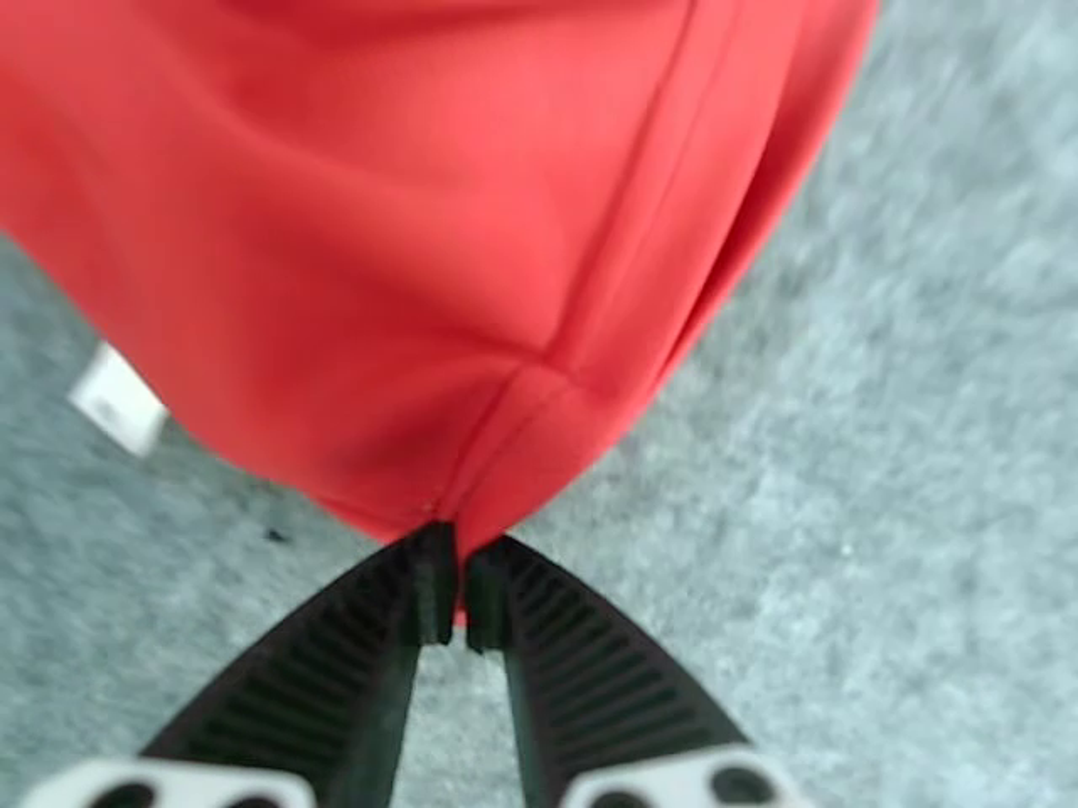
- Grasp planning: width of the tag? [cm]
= 1.7
